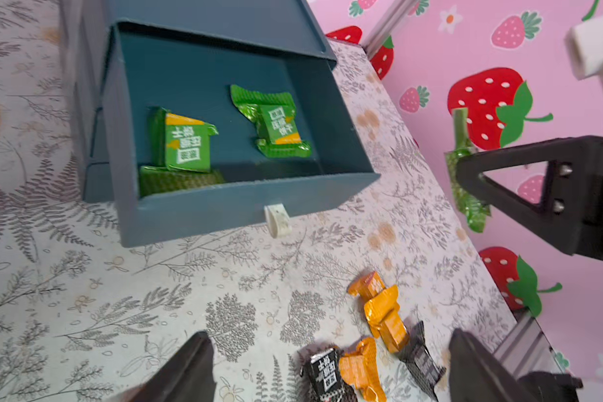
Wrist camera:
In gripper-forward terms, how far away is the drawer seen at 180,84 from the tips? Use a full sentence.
Only counting the approach direction, the drawer seen at 180,84 is forward of the fingertip plane by 0.199 m.
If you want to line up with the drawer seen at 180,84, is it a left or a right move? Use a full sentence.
In this image, the drawer seen at 180,84 sits on the gripper's left.
